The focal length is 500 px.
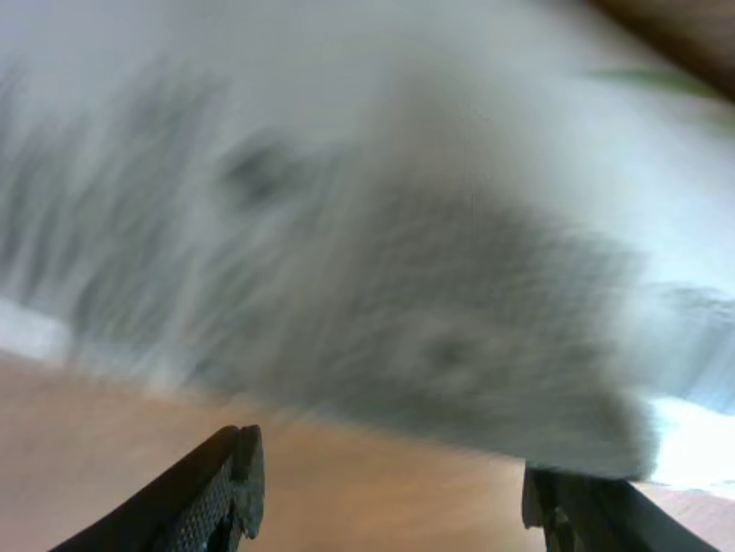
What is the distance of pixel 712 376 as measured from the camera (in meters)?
0.077

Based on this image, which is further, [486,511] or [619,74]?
[486,511]

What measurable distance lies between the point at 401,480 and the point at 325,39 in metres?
0.118

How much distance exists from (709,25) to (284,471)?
0.442 ft

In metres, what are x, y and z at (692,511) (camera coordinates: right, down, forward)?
(0.109, 0.079, 0.161)

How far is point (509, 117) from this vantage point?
0.235ft

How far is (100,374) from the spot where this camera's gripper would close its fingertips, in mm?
67

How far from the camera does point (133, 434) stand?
0.414ft

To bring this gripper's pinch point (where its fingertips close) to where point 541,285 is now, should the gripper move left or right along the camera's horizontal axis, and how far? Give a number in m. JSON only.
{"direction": "right", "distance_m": 0.022}

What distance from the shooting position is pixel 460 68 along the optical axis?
7.1 cm

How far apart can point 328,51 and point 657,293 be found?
0.061m

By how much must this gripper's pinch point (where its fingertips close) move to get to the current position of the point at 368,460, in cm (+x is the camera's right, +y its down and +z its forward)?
(-0.3, 1.6, 4.1)

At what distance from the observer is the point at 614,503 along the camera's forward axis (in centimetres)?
6.4

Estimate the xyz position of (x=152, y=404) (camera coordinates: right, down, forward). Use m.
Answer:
(-0.051, 0.030, 0.119)

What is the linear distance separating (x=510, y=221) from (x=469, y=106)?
0.058 feet

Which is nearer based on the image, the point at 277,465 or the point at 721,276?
the point at 721,276

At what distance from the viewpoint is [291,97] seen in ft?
0.225

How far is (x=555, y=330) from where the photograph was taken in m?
0.076

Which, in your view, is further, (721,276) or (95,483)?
(95,483)

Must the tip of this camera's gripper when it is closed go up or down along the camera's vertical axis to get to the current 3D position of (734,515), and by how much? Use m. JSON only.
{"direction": "down", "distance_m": 0.047}

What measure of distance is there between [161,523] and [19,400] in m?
0.079

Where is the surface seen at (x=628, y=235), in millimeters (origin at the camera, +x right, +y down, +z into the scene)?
(39, -6, 73)

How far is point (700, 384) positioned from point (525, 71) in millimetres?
56

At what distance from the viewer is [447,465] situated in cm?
13.8

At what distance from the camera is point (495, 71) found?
0.072 meters
